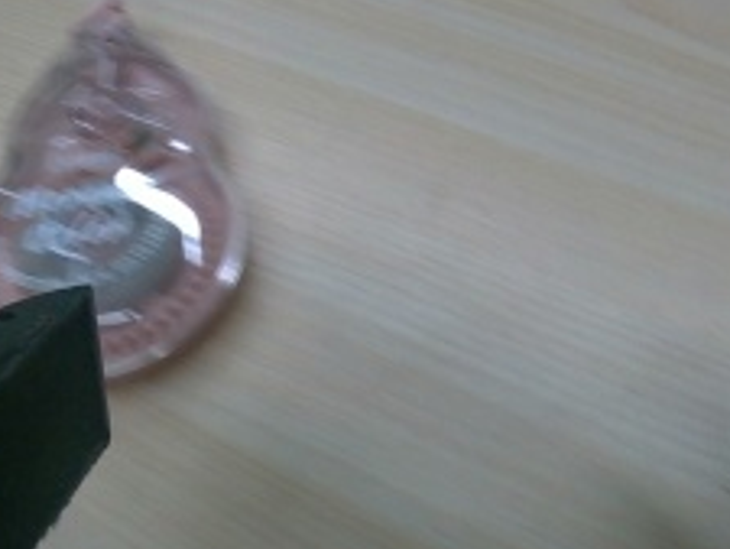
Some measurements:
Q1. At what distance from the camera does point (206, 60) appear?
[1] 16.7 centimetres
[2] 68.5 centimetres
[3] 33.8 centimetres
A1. 1

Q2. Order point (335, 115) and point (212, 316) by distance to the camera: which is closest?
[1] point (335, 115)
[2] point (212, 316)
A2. 2

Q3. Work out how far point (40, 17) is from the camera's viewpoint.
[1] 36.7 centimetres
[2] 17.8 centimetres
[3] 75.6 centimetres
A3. 2

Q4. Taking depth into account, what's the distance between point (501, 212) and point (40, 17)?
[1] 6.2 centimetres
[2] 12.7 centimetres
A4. 2

